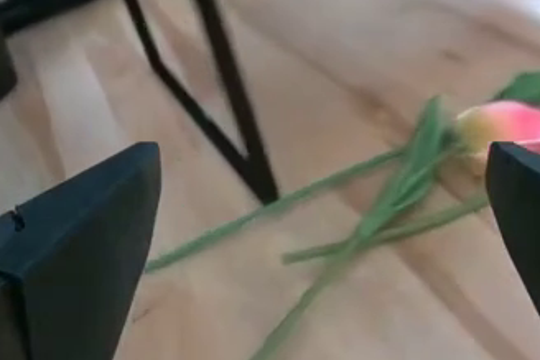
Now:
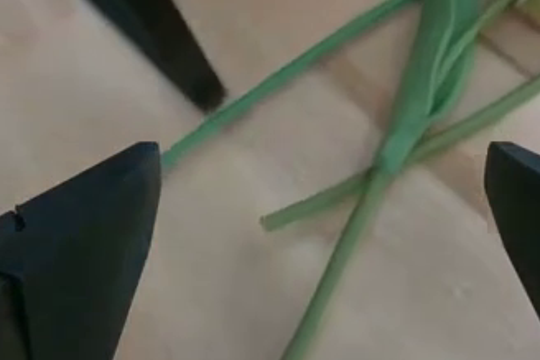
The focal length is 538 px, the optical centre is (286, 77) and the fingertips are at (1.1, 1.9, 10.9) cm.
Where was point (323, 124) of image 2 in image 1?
[332, 216]
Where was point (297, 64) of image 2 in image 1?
[322, 183]
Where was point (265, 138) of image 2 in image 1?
[297, 224]
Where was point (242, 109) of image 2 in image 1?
[285, 205]
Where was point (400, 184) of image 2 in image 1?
[372, 252]
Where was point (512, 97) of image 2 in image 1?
[451, 212]
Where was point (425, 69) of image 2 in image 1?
[396, 187]
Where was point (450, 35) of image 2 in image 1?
[411, 166]
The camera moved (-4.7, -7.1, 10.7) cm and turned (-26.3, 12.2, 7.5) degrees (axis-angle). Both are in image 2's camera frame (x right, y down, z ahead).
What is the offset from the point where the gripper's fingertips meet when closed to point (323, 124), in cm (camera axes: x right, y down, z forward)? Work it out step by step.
Match in image 1: (332, 216)
Lens distortion: small
With the camera's turn undone = (332, 216) rotated by (26.3, -12.2, -7.5) degrees = (217, -35)
Parallax in y = -35 − 124 = -159 px
Pixels from centre = -35 − 77 = -112 px
Depth = (focal length × move down − pixels from centre × move ahead) / parallax = (538 × (-7.1) − (-112) × 10.7) / (-159) = (-3819.8 − (-1198.4)) / (-159) = -2621.4 / (-159) = 16.5 cm
Right of the camera = (x − centre x) × depth / focal length = (323 − 286) × 16.5 / 538 = 1.1 cm
Down from the camera = (y − centre y) × depth / focal length = (124 − 77) × 16.5 / 538 = 1.4 cm
From the fingertips = (right, down, depth) − fingertips = (1.1, 1.4, 16.5) − (1.1, 1.9, 10.9) = (0.0, -0.5, 5.6) cm
Would closing now pinch that exact spot? no
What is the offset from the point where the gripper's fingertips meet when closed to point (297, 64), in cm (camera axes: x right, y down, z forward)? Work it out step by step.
Match in image 1: (322, 183)
Lens distortion: small
With the camera's turn undone = (322, 183) rotated by (26.3, -12.2, -7.5) degrees = (202, -67)
Parallax in y = -67 − 64 = -131 px
Pixels from centre = -67 − 77 = -144 px
Depth = (focal length × move down − pixels from centre × move ahead) / parallax = (538 × (-7.1) − (-144) × 10.7) / (-131) = (-3819.8 − (-1540.8)) / (-131) = -2279 / (-131) = 17.4 cm
Right of the camera = (x − centre x) × depth / focal length = (297 − 286) × 17.4 / 538 = 0.4 cm
Down from the camera = (y − centre y) × depth / focal length = (64 − 77) × 17.4 / 538 = -0.4 cm
From the fingertips = (right, down, depth) − fingertips = (0.4, -0.4, 17.4) − (1.1, 1.9, 10.9) = (-0.7, -2.3, 6.5) cm
Would closing now pinch that exact spot? no
